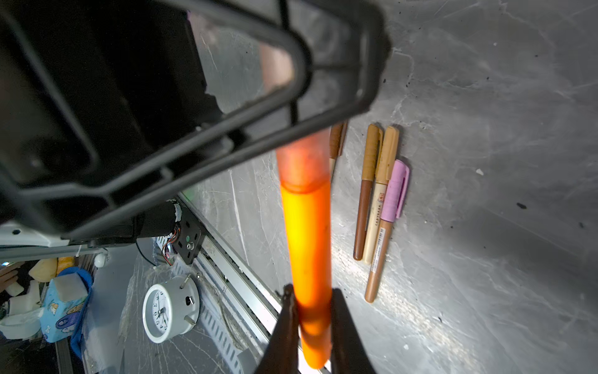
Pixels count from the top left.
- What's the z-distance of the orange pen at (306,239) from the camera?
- The camera is 68 millimetres from the orange pen at (306,239).
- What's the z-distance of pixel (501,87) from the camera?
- The camera is 182 millimetres from pixel (501,87).
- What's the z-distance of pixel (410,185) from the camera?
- The camera is 211 millimetres from pixel (410,185).
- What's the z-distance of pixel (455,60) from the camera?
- The camera is 203 millimetres from pixel (455,60).
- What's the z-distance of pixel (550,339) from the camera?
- The camera is 152 millimetres from pixel (550,339).
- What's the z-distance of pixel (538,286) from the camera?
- The camera is 158 millimetres from pixel (538,286).
